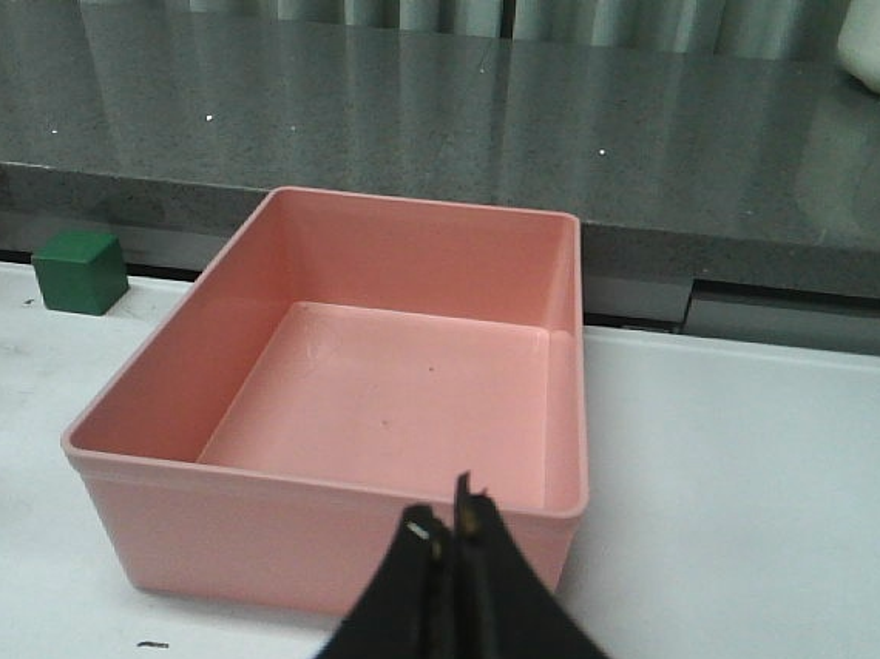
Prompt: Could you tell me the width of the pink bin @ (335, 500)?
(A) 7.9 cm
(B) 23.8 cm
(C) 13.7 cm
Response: (B) 23.8 cm

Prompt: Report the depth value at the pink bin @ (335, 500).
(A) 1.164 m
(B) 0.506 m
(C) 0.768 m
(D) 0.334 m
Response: (D) 0.334 m

